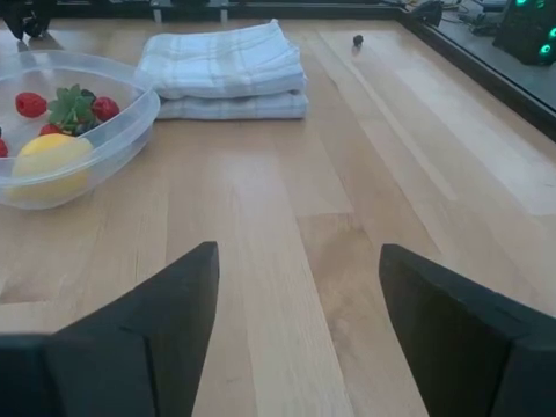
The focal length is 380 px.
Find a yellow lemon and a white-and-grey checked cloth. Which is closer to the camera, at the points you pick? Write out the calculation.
Yellow lemon: at (56, 150), depth ≈ 24.4 cm
White-and-grey checked cloth: at (231, 64), depth ≈ 37.8 cm
Depths: 24.4 < 37.8
Answer: yellow lemon
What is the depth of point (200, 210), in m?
0.28
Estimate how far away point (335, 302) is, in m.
0.23
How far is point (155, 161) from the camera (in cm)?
32.0
